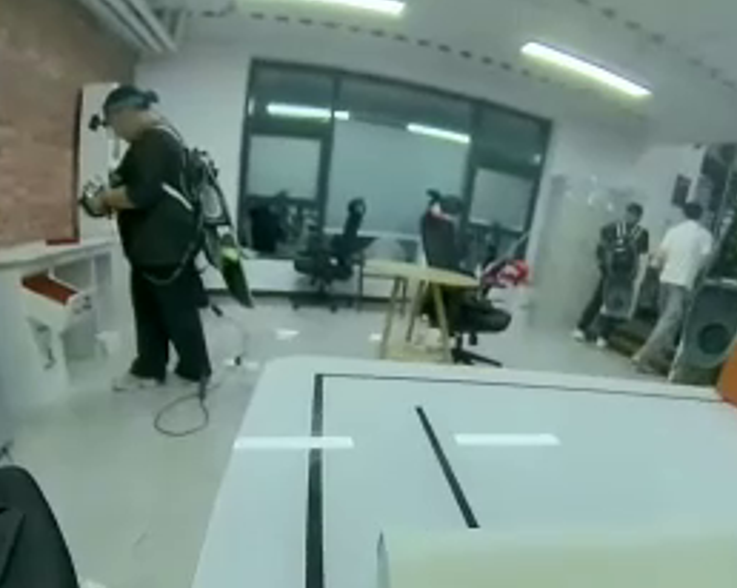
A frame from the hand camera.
<question>Find the real distance, not the image one, between pixel [118, 261] and pixel [355, 563].
[A] 3.51 m
[B] 1.95 m</question>
<answer>[A] 3.51 m</answer>
<question>What's the 3D distance pixel [272, 98] to pixel [289, 498]?
[A] 5.44 m
[B] 1.49 m
[C] 2.84 m</question>
<answer>[A] 5.44 m</answer>
<question>Find the distance between pixel [272, 98] and the camera.
[A] 8.02 m
[B] 5.02 m</question>
<answer>[B] 5.02 m</answer>
<question>Based on this photo, what's the distance between pixel [269, 189] and pixel [287, 509]?
[A] 2.68 m
[B] 5.23 m
[C] 10.23 m</question>
<answer>[B] 5.23 m</answer>
